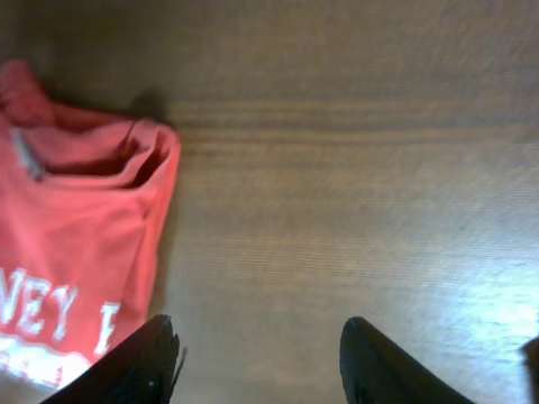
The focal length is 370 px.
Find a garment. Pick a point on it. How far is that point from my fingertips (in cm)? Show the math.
Where the fingertips would meet: at (256, 334), depth ≈ 9.5 cm
Garment: at (60, 172), depth ≈ 24.2 cm
Forward = object depth − fingertip depth = 24.2 − 9.5 = 14.7 cm
Right of the fingertips ≈ -13.2 cm
Down from the fingertips ≈ -5.4 cm
Distance = √(forward² + right² + down²) = √(14.7² + (-13.2)² + (-5.4)²) = 20.5 cm
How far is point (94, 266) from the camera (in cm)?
25.6
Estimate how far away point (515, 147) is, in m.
0.22
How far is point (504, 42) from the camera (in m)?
0.21
